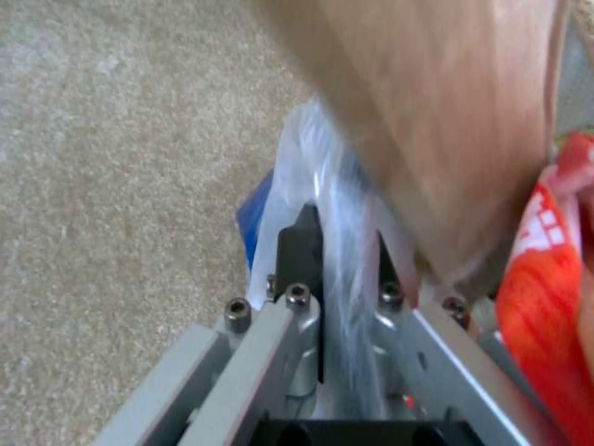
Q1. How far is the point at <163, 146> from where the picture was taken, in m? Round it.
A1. 0.34 m.

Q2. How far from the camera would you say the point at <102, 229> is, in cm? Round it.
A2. 30 cm.

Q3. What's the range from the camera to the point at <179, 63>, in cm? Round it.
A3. 38 cm.

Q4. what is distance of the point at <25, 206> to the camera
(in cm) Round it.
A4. 28 cm.

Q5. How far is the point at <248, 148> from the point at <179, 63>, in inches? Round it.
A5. 5 in.

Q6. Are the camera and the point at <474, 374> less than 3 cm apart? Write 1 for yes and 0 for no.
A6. 0

